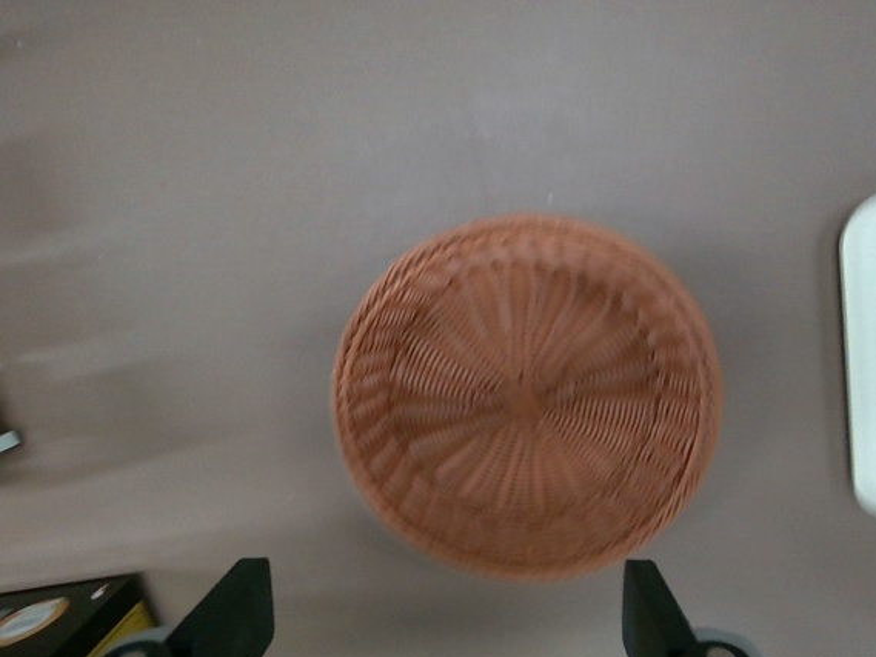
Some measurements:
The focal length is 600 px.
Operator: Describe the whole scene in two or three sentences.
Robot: A round, reddish-brown woven basket sits empty on a plain grey surface, seen from above. The two dark gripper fingers show at the bottom edge, with part of a black and yellow box at the lower left. A white object with rounded corners is partly visible at the right edge.
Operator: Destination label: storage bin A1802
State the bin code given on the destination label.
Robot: A1802
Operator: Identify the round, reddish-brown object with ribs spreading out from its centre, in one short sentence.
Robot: It is a woven basket.
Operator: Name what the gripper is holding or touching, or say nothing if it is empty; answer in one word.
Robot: Nothing
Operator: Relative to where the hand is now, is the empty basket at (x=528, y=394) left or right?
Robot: Right.
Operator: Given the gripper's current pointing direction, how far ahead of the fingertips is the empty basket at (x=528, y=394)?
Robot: ~33.0 centimetres.
